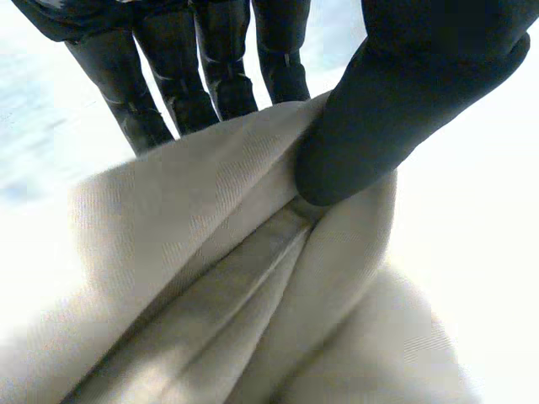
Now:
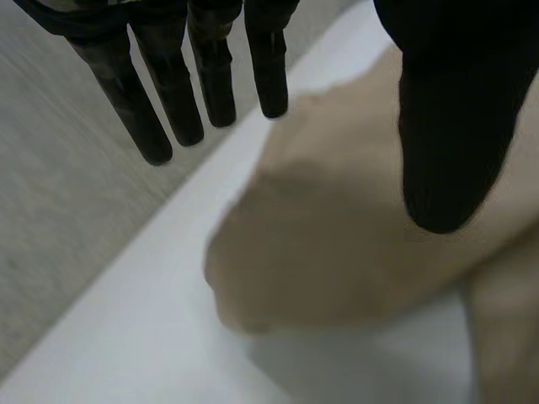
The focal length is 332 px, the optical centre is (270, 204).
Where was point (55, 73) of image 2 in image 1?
out of view
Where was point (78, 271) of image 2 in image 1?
out of view
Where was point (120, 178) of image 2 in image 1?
out of view
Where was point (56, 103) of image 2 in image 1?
out of view
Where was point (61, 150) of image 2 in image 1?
out of view
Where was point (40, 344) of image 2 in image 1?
out of view
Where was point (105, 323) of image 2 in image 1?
out of view
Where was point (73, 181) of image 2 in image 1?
out of view
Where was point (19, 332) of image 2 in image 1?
out of view
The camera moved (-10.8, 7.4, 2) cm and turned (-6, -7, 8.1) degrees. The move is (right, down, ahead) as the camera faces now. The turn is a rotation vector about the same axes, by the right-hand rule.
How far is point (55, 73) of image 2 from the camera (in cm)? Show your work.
In image 1: out of view, so can't triangulate
Depth by eye ≈ 47.0 cm
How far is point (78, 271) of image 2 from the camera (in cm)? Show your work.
In image 1: out of view, so can't triangulate
Depth by eye ≈ 48.9 cm
